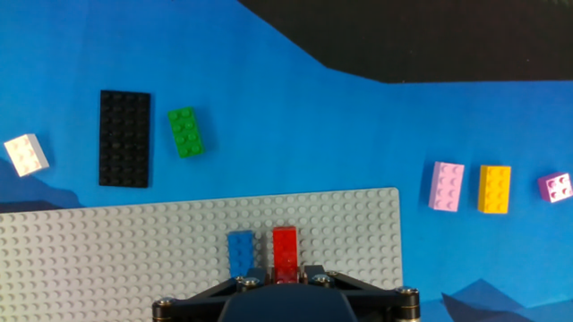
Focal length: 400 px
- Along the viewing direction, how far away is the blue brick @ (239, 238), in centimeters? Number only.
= 27.0
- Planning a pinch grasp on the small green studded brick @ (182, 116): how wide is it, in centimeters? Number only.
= 1.7
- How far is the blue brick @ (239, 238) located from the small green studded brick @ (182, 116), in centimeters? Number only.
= 8.9
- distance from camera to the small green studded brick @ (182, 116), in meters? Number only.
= 0.267
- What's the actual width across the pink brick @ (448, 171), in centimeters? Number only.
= 1.9
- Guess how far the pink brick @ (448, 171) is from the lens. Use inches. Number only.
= 10.8
